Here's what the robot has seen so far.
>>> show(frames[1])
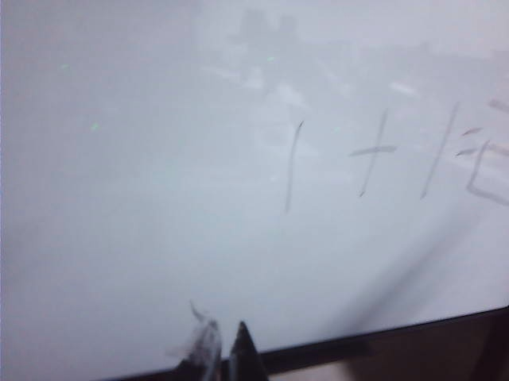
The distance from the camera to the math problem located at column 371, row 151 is 17 in.
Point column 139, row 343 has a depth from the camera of 17 in.
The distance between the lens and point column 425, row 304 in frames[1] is 23 in.
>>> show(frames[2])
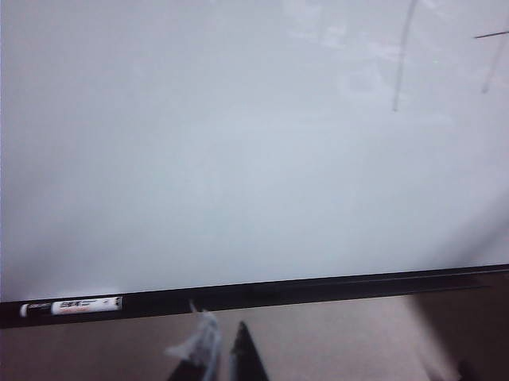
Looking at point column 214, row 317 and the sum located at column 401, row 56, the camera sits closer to the sum located at column 401, row 56.
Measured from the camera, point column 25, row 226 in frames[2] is 15 in away.
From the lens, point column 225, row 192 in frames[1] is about 15 in away.
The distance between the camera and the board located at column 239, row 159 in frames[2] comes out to 15 in.
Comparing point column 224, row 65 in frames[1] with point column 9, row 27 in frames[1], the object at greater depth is point column 224, row 65 in frames[1].
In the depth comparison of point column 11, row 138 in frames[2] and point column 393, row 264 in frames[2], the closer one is point column 11, row 138 in frames[2].
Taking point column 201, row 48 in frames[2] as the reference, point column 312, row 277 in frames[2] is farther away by 6 in.
